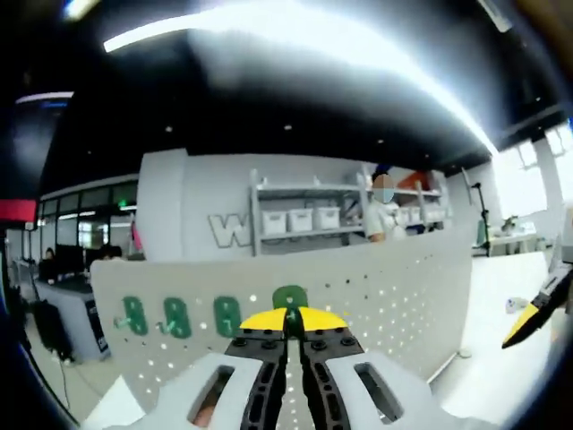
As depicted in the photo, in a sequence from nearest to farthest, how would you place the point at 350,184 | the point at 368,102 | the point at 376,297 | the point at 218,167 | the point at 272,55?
the point at 376,297
the point at 272,55
the point at 368,102
the point at 218,167
the point at 350,184

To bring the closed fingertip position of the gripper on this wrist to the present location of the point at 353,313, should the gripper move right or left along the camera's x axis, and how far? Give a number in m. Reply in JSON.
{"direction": "right", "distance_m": 0.076}

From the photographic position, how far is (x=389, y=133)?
2.55 meters

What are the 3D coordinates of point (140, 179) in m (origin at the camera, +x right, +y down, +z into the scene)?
(-2.187, -0.575, 2.112)

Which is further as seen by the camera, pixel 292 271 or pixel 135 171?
pixel 135 171

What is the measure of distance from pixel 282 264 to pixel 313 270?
3.3cm

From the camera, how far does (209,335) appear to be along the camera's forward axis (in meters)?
0.15

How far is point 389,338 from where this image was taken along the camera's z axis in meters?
0.20

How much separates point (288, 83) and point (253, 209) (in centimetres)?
142.1

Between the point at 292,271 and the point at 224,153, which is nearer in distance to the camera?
the point at 292,271

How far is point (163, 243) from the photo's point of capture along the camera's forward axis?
2109mm

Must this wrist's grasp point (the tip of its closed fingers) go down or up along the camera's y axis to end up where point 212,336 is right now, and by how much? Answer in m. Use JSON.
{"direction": "down", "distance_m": 0.063}

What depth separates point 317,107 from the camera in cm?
202.5

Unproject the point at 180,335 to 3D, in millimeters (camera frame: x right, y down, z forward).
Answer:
(-107, 114, 138)

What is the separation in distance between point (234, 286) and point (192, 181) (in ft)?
9.26

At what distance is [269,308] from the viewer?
168mm

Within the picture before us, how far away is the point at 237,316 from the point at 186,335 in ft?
0.19

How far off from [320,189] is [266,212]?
2.674 ft

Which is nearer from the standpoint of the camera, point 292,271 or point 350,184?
point 292,271

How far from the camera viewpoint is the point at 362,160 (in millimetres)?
3356

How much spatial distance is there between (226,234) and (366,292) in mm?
2574

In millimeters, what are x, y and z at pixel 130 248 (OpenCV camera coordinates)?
(-2025, 377, 1770)

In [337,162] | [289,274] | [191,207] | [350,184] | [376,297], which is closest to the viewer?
[289,274]

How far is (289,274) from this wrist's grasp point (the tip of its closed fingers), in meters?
0.06

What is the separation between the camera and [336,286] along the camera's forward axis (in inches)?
7.52

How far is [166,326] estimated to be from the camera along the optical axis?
0.444 feet

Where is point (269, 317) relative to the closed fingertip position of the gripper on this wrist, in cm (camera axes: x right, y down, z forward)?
(-0.9, 0.4, -3.0)
